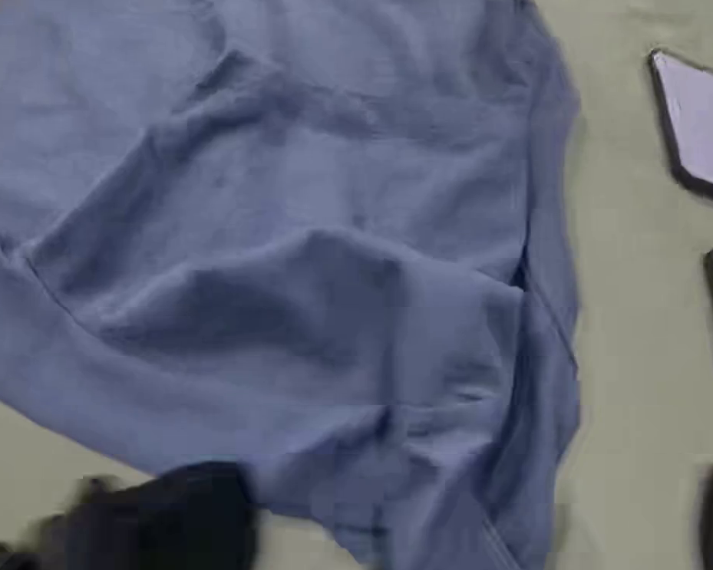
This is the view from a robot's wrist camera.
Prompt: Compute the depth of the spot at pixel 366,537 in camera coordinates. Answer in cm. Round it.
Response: 12 cm

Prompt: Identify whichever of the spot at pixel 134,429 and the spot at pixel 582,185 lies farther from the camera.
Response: the spot at pixel 582,185

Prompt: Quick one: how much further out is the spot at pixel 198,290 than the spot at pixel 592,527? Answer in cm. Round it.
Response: 3 cm

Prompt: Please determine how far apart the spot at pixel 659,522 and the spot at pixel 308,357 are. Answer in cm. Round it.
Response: 14 cm

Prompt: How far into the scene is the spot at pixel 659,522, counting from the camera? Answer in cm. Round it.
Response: 11 cm

